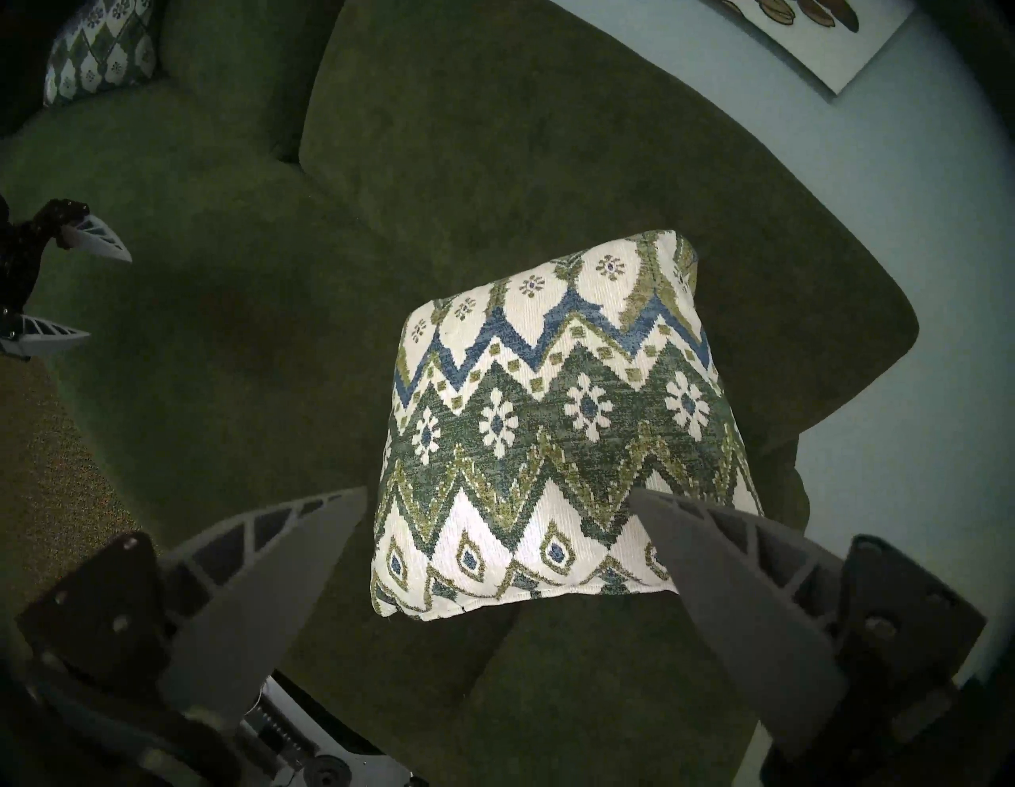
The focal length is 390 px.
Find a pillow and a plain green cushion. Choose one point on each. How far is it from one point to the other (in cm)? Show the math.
Pillow: pixel (558, 386), depth ≈ 34.1 cm
Plain green cushion: pixel (502, 137), depth ≈ 49.1 cm
Gap across the image ≈ 34.0 cm
Depth gap = 49.1 − 34.1 = 15.0 cm
Total distance = √(gap across the image² + depth gap²) = √(34.0² + 15.0²) = 37.2 cm
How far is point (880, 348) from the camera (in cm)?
42.3
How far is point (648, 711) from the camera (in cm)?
30.6
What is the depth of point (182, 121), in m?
0.644
